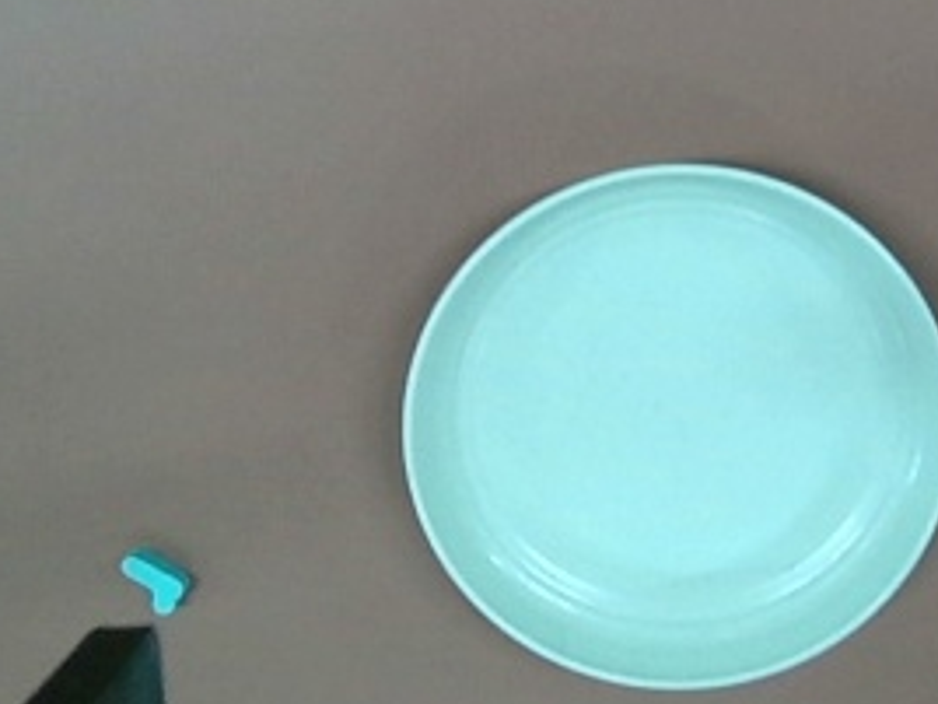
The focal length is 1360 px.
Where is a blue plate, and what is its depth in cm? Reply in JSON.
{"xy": [680, 394], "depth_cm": 50.3}
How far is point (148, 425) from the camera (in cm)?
50.8
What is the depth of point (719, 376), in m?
0.502
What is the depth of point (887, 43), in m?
0.483
